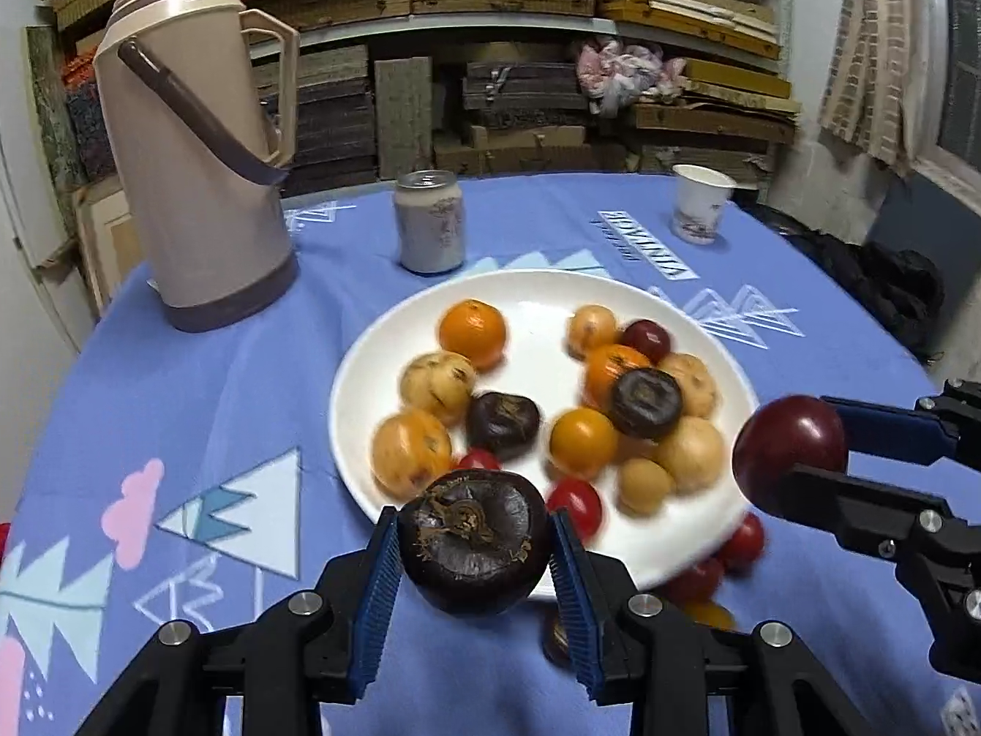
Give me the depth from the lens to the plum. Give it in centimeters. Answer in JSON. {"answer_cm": 10.7}
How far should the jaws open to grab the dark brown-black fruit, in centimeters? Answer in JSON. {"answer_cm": 3.8}
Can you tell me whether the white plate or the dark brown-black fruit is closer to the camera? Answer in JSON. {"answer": "dark brown-black fruit"}
